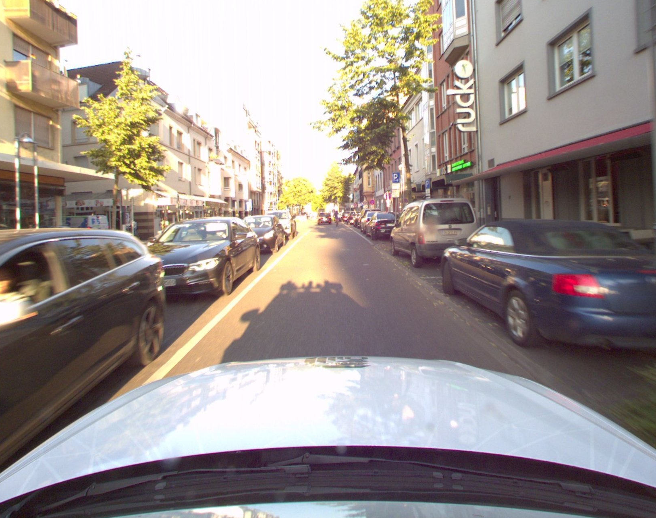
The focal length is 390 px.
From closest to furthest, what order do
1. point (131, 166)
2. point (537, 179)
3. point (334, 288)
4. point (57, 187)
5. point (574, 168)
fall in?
1. point (334, 288)
2. point (574, 168)
3. point (537, 179)
4. point (131, 166)
5. point (57, 187)

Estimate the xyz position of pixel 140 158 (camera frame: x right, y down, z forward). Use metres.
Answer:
(-8.17, -4.36, 16.77)

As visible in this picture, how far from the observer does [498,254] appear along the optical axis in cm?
505

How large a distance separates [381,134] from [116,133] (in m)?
10.5

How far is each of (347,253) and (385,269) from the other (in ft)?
12.3

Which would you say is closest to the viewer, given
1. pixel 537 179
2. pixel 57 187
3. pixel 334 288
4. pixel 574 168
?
pixel 334 288

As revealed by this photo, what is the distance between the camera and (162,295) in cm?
437

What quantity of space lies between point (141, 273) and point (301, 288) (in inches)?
167

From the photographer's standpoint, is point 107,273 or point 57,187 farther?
point 57,187

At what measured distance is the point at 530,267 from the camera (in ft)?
13.9

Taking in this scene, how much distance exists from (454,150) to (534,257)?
1708cm

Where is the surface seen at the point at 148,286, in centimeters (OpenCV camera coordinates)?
(-186, 27, 415)

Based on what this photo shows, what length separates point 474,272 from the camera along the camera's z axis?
18.6 feet

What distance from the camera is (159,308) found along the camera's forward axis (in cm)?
441

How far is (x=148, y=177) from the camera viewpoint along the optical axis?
18195 mm

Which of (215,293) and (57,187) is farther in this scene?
(57,187)

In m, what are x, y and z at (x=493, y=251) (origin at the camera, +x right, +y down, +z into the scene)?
(2.22, -0.11, 5.23)

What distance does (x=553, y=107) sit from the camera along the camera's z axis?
11.0 m

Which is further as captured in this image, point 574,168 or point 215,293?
point 574,168

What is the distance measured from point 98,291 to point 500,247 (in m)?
4.56

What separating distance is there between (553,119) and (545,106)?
606 millimetres

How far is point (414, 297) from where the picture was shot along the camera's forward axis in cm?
704

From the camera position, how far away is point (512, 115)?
13906mm
